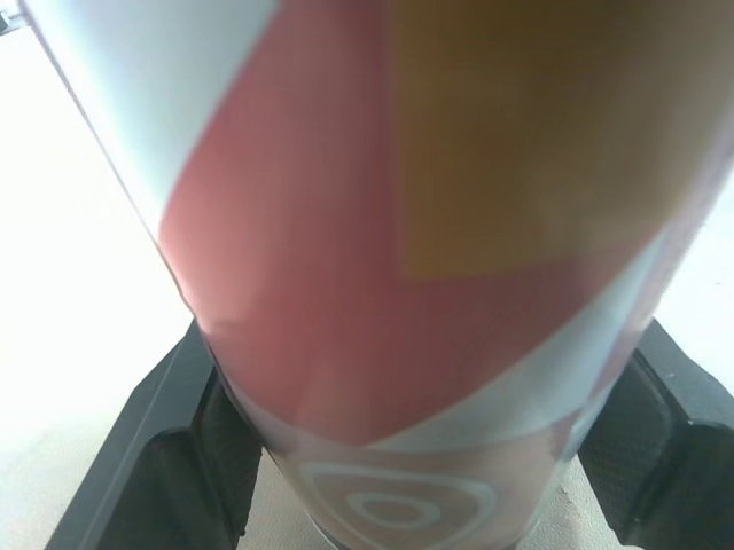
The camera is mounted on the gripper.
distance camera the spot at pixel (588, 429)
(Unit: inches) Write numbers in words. three inches
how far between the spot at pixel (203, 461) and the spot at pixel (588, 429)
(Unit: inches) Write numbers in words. two inches
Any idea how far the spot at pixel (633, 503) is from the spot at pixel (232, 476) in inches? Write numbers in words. two inches
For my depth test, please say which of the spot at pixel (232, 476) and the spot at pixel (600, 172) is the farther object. the spot at pixel (232, 476)
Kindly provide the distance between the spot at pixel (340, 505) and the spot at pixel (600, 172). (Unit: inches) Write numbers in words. two inches
